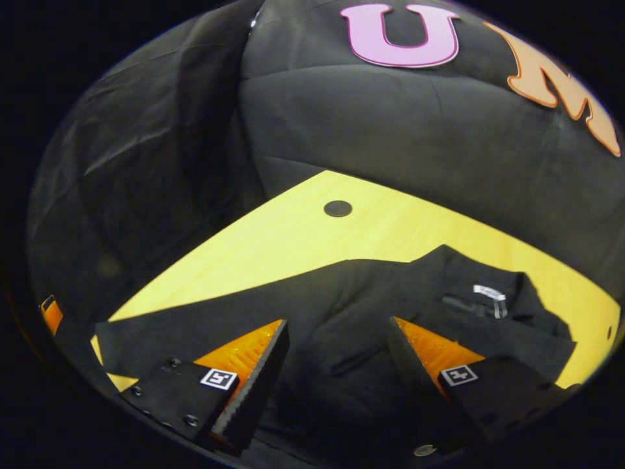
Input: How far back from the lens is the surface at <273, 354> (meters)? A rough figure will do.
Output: 0.10
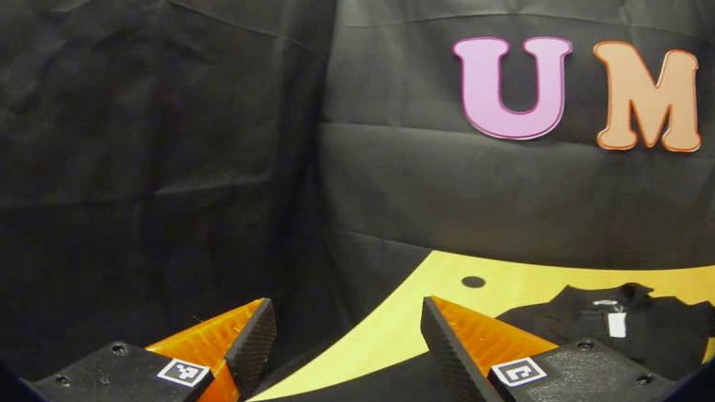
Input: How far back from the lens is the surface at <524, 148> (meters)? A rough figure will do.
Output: 0.62
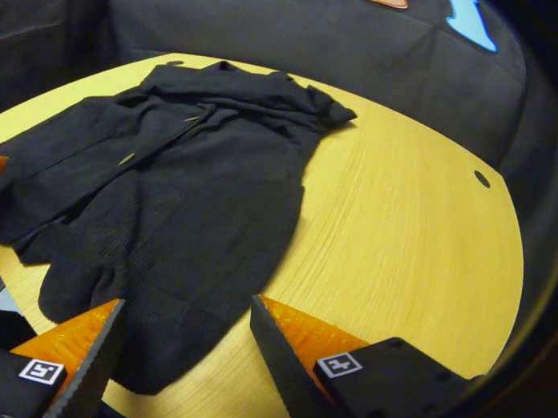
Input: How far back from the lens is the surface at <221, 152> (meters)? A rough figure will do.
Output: 0.29
